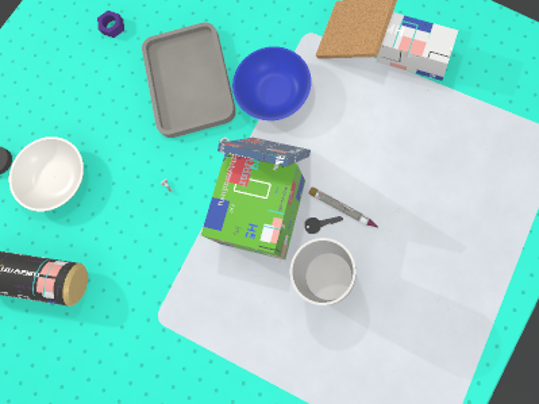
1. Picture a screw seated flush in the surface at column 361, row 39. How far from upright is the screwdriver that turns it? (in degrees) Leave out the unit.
36
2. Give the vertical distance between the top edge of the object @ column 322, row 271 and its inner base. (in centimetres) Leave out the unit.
10.1
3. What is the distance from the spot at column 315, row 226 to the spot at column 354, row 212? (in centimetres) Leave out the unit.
5.4
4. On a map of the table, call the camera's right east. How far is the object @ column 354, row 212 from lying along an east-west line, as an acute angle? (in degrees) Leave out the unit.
31
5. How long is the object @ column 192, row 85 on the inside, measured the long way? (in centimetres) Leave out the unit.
14.0
